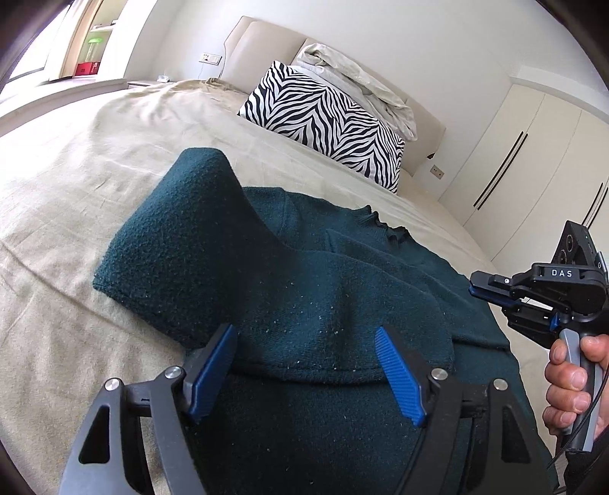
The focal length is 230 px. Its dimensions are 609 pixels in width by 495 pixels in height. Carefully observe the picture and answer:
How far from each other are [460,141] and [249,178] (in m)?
2.412

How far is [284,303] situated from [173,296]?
75 mm

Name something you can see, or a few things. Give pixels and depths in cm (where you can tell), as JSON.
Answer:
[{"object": "crumpled white duvet", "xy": [354, 76], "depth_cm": 68.3}, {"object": "zebra-print pillow", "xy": [327, 118], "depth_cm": 63.4}, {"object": "beige bed sheet", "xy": [76, 183]}, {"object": "dark green knit sweater", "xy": [305, 289], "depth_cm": 17.0}]

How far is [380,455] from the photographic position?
10.0cm

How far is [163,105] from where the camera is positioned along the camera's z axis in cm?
38.1

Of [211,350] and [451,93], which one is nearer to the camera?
[211,350]

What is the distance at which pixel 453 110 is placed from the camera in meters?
1.482

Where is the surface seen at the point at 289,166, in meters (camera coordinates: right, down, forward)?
(-0.027, -0.166, 0.375)

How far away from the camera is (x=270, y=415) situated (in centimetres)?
10.1

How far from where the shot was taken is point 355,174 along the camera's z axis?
1.998 ft

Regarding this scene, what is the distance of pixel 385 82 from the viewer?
4.338 feet

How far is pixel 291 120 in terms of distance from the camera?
61.4cm

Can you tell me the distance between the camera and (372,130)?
0.693m

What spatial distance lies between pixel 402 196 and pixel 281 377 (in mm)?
787

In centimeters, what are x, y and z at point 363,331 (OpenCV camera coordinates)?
(4.3, 5.0, 16.2)

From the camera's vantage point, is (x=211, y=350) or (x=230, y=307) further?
(x=230, y=307)

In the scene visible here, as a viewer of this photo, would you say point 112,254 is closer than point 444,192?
Yes

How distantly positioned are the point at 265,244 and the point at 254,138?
36.1 centimetres
